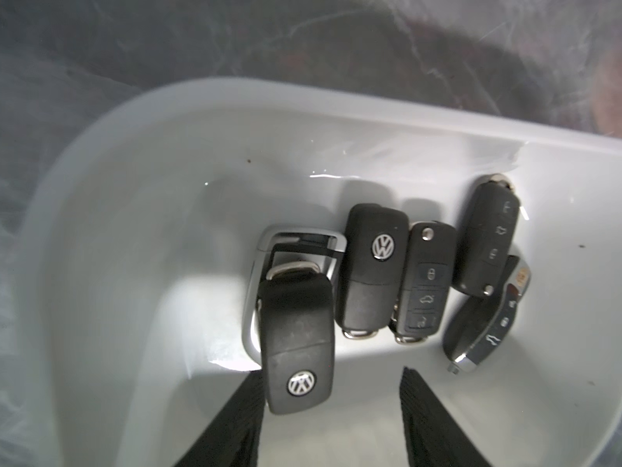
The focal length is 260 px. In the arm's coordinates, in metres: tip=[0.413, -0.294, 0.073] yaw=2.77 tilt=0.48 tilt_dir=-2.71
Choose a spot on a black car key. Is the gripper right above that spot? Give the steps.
Black car key: at (298, 343)
Spot straight below the gripper: (322, 351)
Offset right in the image ≈ -0.011 m
Offset up in the image ≈ 0.005 m
Image right, in the arm's axes = (cos(yaw), sin(yaw)) = (cos(2.77), sin(2.77)) = (-0.932, 0.363)
Image up, in the arm's axes = (-sin(yaw), cos(yaw)) = (-0.363, -0.932)
Move = offset right * image right + offset up * image up = -0.011 * (-0.932, 0.363) + 0.005 * (-0.363, -0.932) = (0.008, -0.009) m
Target = tip + move = (0.413, -0.294) + (0.008, -0.009) = (0.421, -0.303) m
Length of the move = sqrt(0.008^2 + (-0.009)^2) = 0.012 m
Lined up (within 0.02 m)? 0.012 < 0.02, so yes
